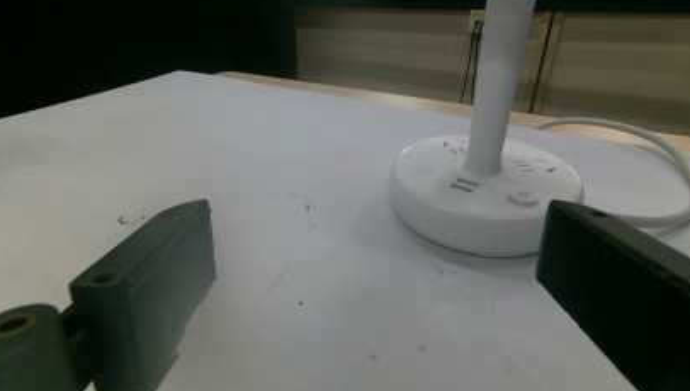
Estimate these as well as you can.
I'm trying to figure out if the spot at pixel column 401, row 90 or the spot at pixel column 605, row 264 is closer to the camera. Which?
spot at pixel column 605, row 264
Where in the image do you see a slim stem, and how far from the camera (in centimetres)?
column 497, row 72, 19.9 cm
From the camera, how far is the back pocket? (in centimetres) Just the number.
can't see any back pocket
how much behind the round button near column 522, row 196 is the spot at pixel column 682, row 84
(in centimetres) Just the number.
92.5
